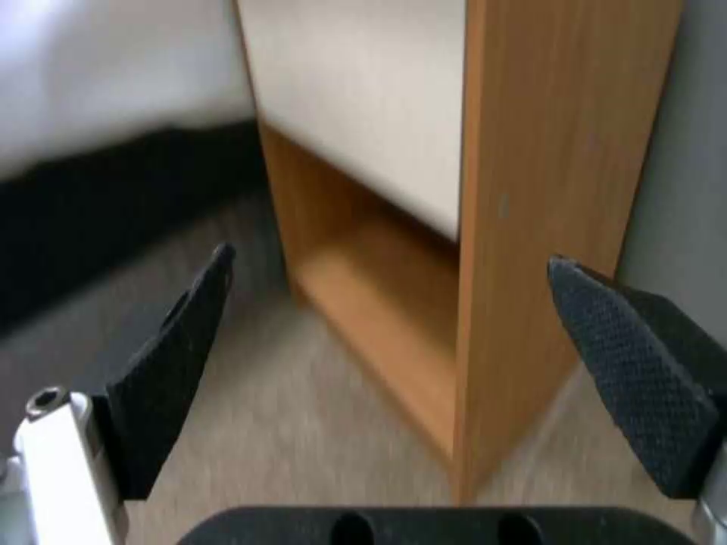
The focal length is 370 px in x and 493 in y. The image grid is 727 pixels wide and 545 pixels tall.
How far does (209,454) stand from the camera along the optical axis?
468 mm

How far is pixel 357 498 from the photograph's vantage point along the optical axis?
1.363ft

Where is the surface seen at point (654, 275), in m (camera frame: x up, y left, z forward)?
(-0.004, -0.396, 0.499)

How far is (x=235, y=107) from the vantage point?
49.5 cm

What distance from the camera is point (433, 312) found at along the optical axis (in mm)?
513

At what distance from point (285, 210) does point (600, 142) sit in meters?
0.421

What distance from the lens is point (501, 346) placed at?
1.075 ft

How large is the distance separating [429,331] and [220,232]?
1.106 ft

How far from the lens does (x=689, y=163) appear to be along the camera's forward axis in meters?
0.428

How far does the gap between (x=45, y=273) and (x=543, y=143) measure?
1.721 feet

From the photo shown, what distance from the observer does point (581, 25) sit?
0.804ft

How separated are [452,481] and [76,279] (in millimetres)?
477

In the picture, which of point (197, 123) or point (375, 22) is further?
point (197, 123)

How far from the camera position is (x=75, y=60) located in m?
0.350

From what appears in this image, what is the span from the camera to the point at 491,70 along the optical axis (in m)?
0.204

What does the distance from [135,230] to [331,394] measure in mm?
305

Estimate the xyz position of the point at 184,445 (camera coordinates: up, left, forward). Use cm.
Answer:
(-17.0, 23.5, 47.9)

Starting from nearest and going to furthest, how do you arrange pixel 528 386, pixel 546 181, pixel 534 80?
1. pixel 534 80
2. pixel 546 181
3. pixel 528 386

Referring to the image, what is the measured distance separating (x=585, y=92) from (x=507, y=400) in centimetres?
22.7

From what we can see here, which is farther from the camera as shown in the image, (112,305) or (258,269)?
(258,269)

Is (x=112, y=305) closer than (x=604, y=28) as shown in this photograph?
No

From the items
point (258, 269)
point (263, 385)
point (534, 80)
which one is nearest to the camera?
point (534, 80)

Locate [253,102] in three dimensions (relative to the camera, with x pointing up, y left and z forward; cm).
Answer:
(17.3, 15.2, 50.2)
